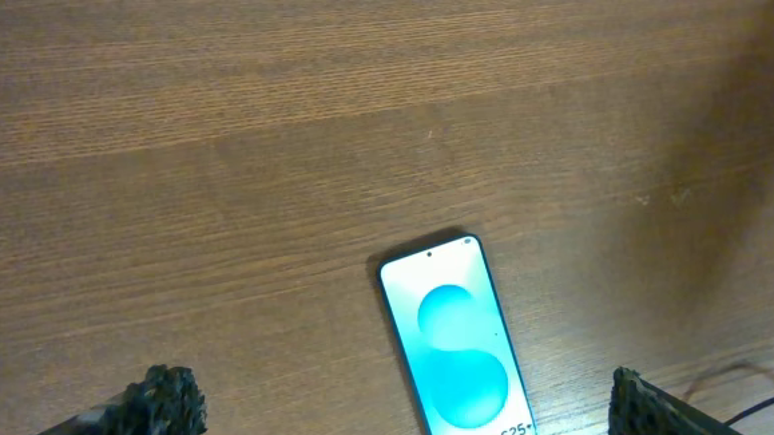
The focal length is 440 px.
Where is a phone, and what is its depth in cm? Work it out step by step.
Pixel: (440, 295)
Endpoints: (411, 372), (510, 339)
Size in pixels = √((510 - 411)² + (372 - 339)²) = 104 px
True size ≈ 7.3 cm
Distance = focal length × true size / size in pixels = 440 × 7.3 / 104 = 30.9 cm
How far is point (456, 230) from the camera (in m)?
0.309
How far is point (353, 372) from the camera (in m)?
0.289
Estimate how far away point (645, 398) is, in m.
0.084
